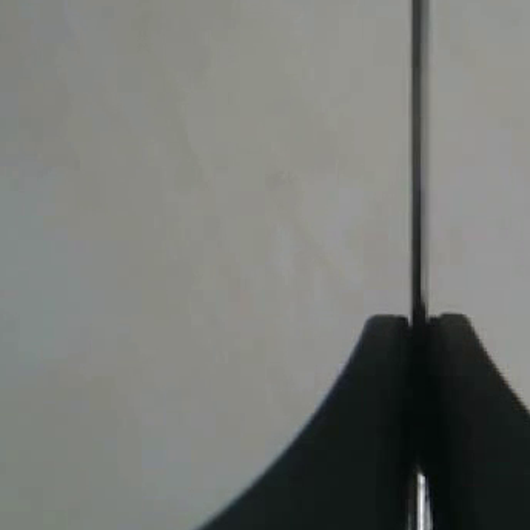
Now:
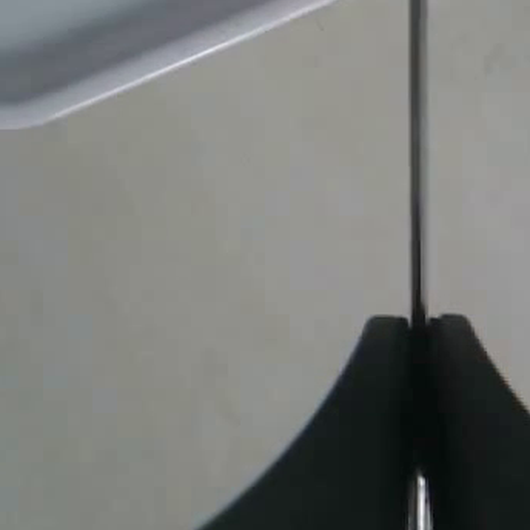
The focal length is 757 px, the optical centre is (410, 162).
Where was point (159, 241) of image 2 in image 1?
[220, 62]
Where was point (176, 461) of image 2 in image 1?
[246, 269]
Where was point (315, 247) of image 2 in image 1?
[368, 70]
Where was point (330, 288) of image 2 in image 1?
[384, 111]
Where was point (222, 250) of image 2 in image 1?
[280, 72]
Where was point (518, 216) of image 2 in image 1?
out of view
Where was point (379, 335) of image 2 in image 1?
on the gripper
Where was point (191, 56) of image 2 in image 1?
out of view
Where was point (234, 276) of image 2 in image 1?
[293, 98]
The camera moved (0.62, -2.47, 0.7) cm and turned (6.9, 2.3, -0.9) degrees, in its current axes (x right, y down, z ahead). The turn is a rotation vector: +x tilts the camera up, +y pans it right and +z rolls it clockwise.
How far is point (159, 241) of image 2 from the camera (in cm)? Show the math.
Match in image 1: (220, 62)
Lens distortion: small
With the camera's turn undone = (220, 62) rotated by (-6.9, -2.3, 0.9) degrees = (190, 150)
Disparity in y = 150 - 241 = -91 px
Pixels from centre = 150 - 162 = -12 px
Depth = (focal length * move down - pixels from centre * move ahead) / disparity = (757 * (-2.47) - (-12) * 0.7) / (-91) = (-1869.79 - (-8.4)) / (-91) = -1861.39 / (-91) = 20.5 cm
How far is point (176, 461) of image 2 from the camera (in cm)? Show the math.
Match in image 1: (246, 269)
Lens distortion: small
With the camera's turn undone = (246, 269) rotated by (-6.9, -2.3, 0.9) degrees = (207, 363)
Disparity in y = 363 - 461 = -98 px
Pixels from centre = 363 - 162 = 201 px
Depth = (focal length * move down - pixels from centre * move ahead) / disparity = (757 * (-2.47) - 201 * 0.7) / (-98) = (-1869.79 - 140.7) / (-98) = -2010.49 / (-98) = 20.5 cm
